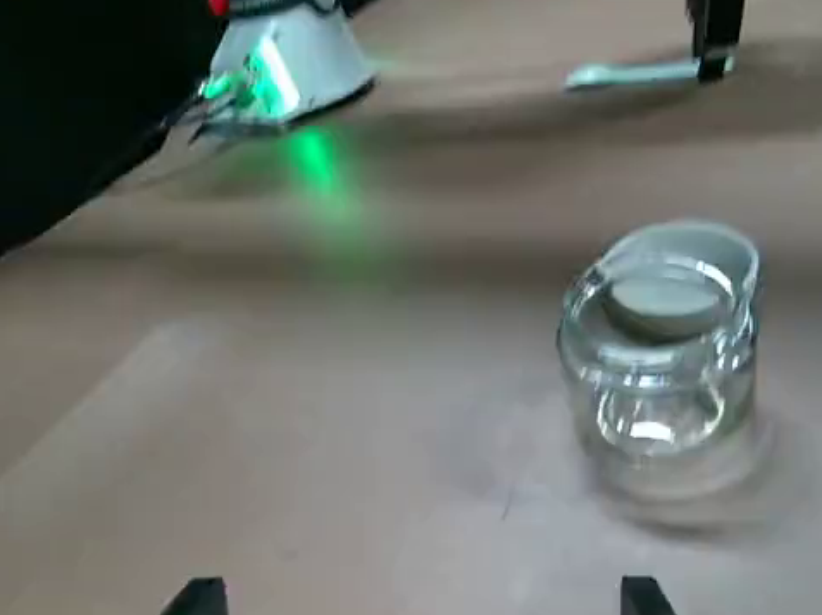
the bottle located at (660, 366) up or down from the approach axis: up
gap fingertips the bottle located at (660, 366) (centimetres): 16
